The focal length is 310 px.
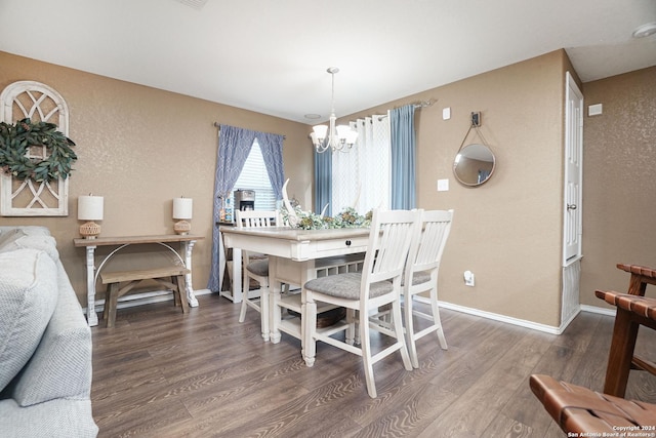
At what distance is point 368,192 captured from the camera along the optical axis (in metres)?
4.18

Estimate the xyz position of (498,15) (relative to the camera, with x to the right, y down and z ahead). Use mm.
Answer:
(1220, -1451, 2229)

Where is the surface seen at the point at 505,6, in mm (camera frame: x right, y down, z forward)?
(1215, -1449, 2129)

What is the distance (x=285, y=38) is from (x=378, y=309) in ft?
8.07

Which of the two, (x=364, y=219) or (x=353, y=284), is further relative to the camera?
(x=364, y=219)

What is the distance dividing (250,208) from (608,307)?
4053 mm

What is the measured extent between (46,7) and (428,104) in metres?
3.39

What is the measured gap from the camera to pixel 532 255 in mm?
2797

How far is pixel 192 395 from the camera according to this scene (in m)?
1.74

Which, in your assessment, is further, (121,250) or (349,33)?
(121,250)

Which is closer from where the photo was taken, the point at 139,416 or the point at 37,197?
the point at 139,416

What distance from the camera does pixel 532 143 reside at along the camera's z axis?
279 cm

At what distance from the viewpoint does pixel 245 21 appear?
2301mm

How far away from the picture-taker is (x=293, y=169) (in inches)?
190

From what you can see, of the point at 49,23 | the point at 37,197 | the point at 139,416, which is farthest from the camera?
the point at 37,197

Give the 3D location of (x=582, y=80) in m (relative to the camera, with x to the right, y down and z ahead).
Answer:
(2.62, -1.42, 3.20)

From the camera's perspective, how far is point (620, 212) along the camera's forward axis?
9.94 feet

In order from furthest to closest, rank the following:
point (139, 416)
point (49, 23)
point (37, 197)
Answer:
point (37, 197) > point (49, 23) > point (139, 416)

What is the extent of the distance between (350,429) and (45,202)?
3.33 meters

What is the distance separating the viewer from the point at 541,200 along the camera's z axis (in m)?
2.74

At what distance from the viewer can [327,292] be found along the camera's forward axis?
1925 mm

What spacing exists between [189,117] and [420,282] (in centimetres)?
328

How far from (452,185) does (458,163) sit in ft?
0.76
